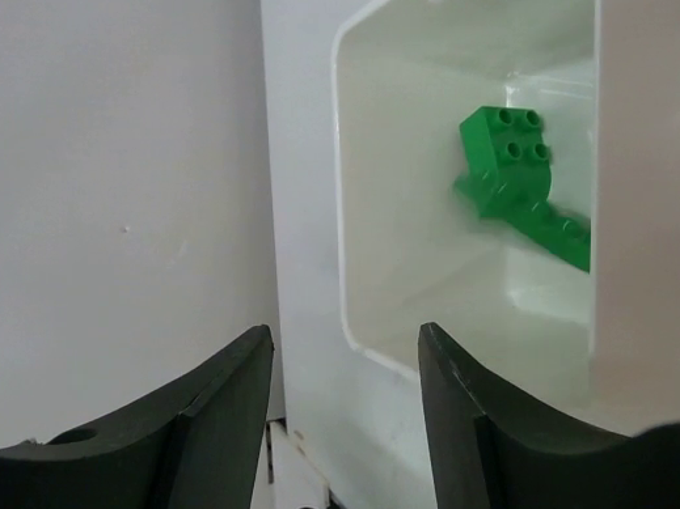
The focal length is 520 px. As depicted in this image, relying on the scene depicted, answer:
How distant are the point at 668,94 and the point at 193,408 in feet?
0.506

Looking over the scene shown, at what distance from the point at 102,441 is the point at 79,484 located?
2.2 cm

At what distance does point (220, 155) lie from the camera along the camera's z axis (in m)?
0.672

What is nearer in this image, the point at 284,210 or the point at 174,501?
the point at 174,501

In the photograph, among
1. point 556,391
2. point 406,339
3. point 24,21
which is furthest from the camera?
point 24,21

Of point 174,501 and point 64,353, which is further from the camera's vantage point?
point 64,353

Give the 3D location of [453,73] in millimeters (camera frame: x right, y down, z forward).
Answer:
(54, -85, 244)

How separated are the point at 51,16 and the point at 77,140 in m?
0.135

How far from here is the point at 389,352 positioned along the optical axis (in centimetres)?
21.3

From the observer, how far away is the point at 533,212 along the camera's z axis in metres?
0.225

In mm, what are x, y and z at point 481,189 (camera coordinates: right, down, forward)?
(65, -30, 234)

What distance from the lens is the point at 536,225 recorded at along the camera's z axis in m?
0.221

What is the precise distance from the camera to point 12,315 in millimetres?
579

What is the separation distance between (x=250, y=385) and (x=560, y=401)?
9.7 centimetres

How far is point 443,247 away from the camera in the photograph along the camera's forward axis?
25.2 centimetres

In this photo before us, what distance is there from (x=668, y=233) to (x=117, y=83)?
61.8 cm

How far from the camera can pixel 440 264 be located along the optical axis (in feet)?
0.827

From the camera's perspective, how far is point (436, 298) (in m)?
0.251

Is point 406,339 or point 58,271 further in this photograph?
point 58,271

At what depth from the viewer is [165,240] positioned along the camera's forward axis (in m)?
0.648

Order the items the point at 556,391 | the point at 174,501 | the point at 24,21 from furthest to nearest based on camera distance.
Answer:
the point at 24,21
the point at 556,391
the point at 174,501

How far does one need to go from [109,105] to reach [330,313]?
0.367 meters

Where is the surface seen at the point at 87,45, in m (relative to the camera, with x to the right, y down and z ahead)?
(-0.286, -0.238, 0.601)
